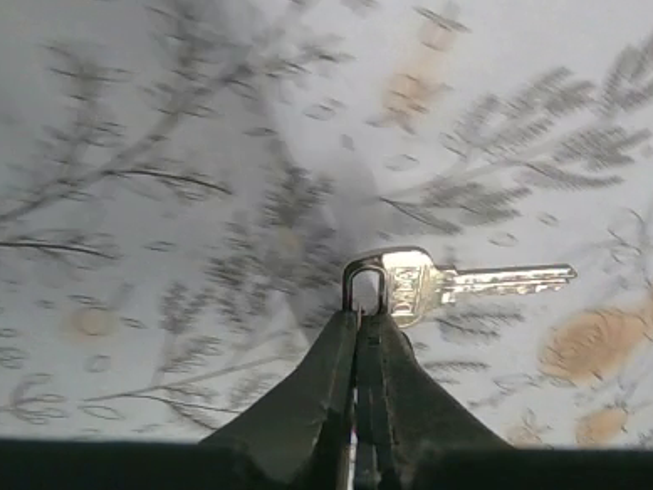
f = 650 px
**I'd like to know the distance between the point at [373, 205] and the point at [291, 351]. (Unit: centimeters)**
4.8 cm.

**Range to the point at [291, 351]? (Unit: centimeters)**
18.0 cm.

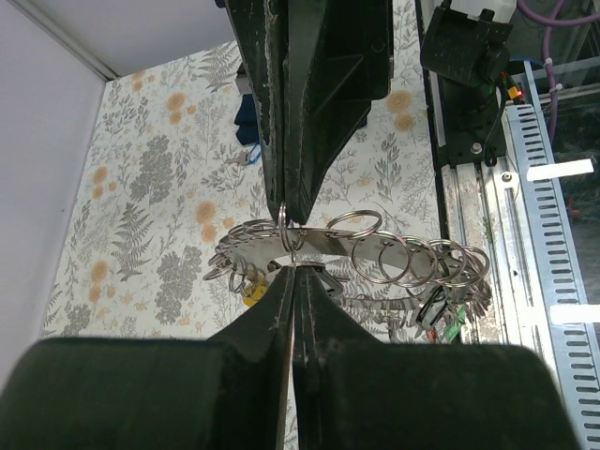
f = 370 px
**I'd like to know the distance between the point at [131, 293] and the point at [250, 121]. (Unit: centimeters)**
35.4 cm.

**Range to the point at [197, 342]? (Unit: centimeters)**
3.4 cm.

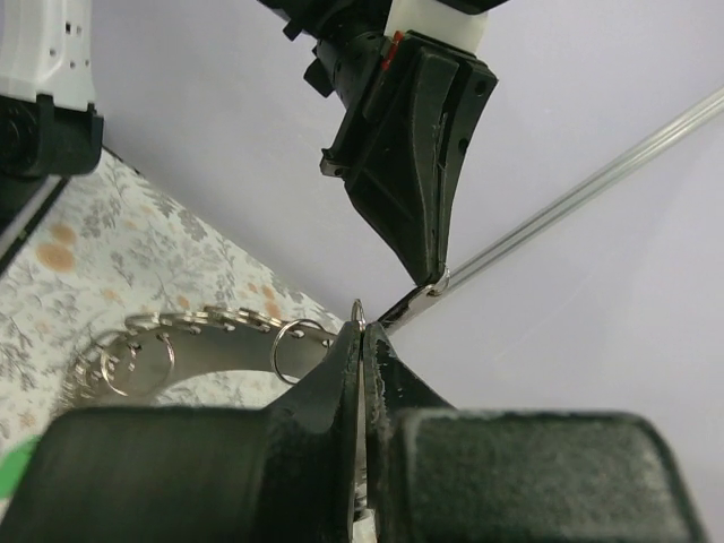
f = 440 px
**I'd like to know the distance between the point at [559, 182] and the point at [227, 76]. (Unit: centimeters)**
67.1 cm.

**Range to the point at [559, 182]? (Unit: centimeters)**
91.9 cm.

